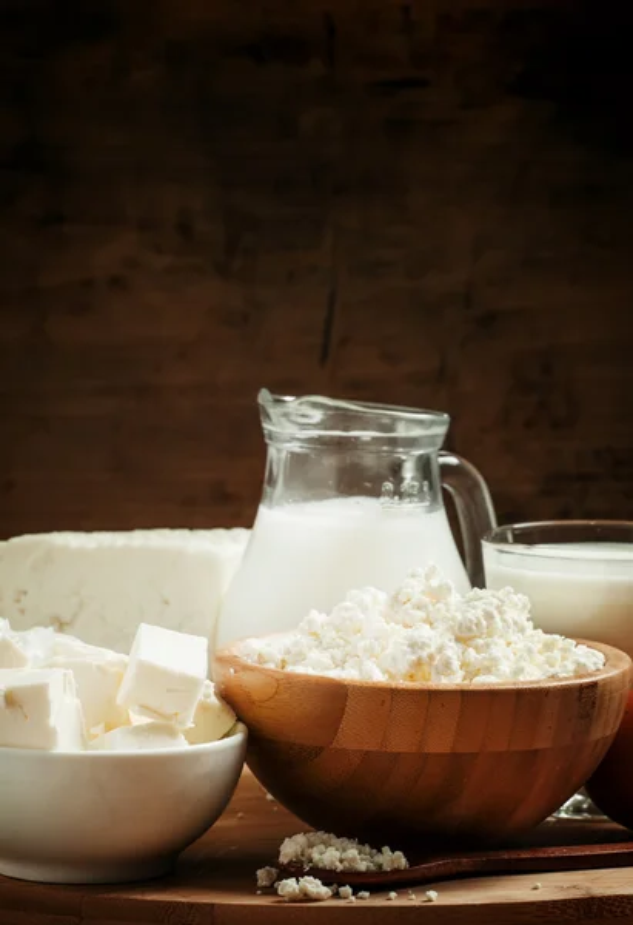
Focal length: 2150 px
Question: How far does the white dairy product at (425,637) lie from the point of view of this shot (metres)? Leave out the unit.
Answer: 0.749

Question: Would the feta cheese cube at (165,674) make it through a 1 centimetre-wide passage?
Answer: No.

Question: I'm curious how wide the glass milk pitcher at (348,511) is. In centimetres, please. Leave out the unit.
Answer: 13.1

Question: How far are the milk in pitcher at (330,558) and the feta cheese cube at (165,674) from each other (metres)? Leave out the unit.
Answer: 0.172

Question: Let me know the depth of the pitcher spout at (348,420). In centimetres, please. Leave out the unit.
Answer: 91.0

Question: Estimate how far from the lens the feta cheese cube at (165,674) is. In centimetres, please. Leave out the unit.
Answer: 72.9

